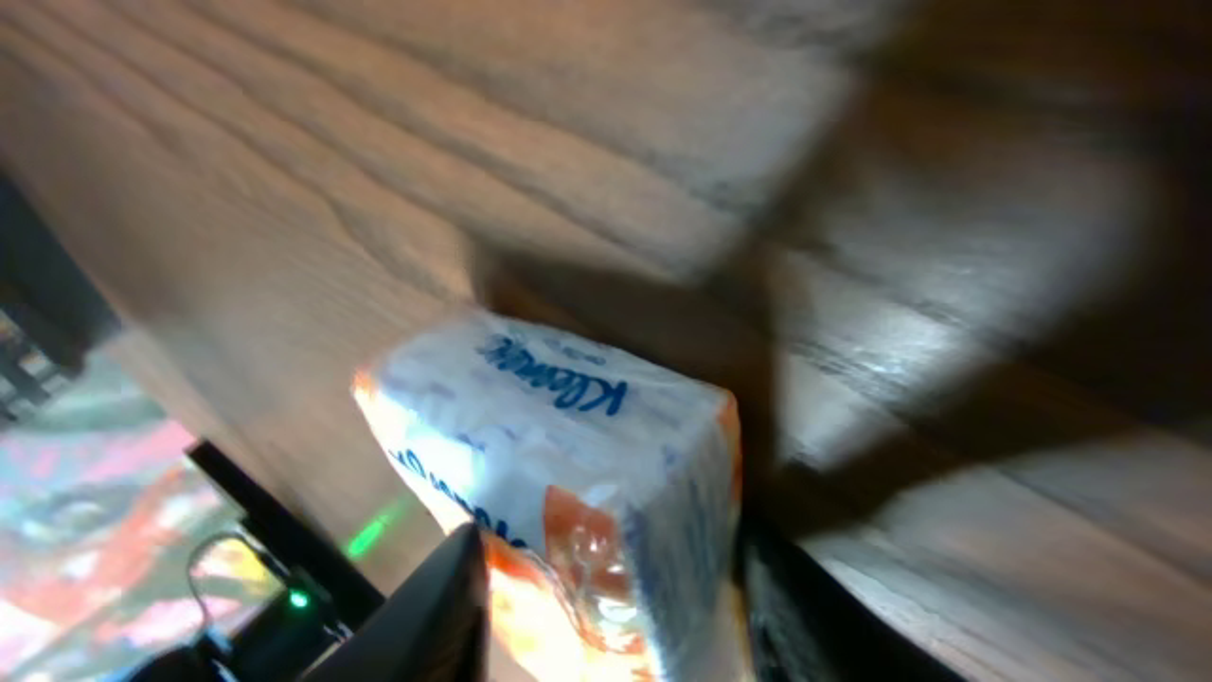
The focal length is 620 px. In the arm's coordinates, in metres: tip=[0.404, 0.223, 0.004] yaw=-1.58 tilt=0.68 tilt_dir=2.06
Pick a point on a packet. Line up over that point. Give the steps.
Packet: pixel (553, 442)
Spot straight below the gripper: (599, 564)
Gap right in the picture: about -0.006 m
Gap up in the picture: about 0.027 m
Picture right, in the arm's axes = (cos(yaw), sin(yaw)) = (cos(-1.58), sin(-1.58)) = (-0.009, -1.000)
Picture up, in the arm's axes = (-sin(yaw), cos(yaw)) = (1.000, -0.009)
Move = gap right * picture right + gap up * picture up = -0.006 * (-0.009, -1.000) + 0.027 * (1.000, -0.009) = (0.027, 0.006) m
New position = tip + move = (0.404, 0.223) + (0.027, 0.006) = (0.431, 0.229) m
Length of the move = sqrt(0.027^2 + 0.006^2) = 0.028 m
Lined up to begin with (within 0.02 m)? 0.028 >= 0.02, so no
